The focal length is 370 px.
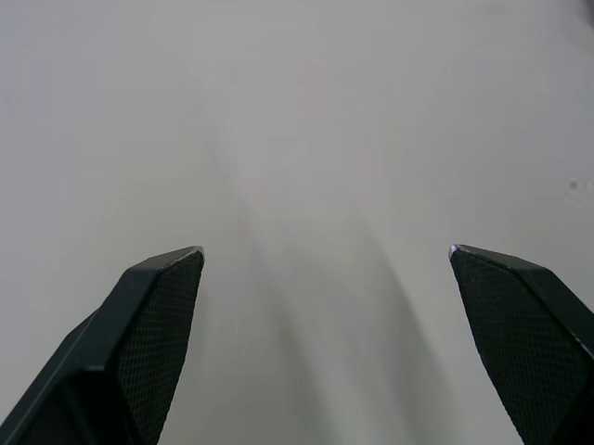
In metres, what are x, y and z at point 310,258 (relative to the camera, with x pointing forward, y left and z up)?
(0.135, -0.005, -0.014)

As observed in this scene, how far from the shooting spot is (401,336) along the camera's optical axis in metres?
0.124

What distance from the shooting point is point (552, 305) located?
0.208 feet

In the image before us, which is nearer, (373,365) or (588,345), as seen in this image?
(588,345)

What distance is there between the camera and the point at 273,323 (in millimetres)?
124

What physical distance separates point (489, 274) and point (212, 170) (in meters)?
0.112

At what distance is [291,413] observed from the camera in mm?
111

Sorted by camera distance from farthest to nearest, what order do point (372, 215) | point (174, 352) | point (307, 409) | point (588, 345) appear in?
point (372, 215) > point (307, 409) > point (174, 352) > point (588, 345)

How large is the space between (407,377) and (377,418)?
0.016m

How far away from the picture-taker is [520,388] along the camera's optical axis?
0.235 ft

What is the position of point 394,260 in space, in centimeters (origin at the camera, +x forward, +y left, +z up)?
(13.6, -3.7, -1.5)

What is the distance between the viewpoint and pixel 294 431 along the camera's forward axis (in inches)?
4.30

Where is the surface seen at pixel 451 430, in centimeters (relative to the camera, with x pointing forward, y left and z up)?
(10.9, -4.7, -6.4)

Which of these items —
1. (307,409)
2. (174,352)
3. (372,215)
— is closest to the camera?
(174,352)

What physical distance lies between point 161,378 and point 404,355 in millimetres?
81

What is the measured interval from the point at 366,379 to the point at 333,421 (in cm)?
1.6

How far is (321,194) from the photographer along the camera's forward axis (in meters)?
0.146

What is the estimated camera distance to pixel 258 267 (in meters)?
0.133

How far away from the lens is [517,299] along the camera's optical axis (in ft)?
0.232

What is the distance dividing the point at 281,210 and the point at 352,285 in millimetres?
39

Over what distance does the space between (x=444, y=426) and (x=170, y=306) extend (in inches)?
3.59

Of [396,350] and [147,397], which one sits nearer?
[147,397]

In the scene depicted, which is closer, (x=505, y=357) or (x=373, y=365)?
(x=505, y=357)
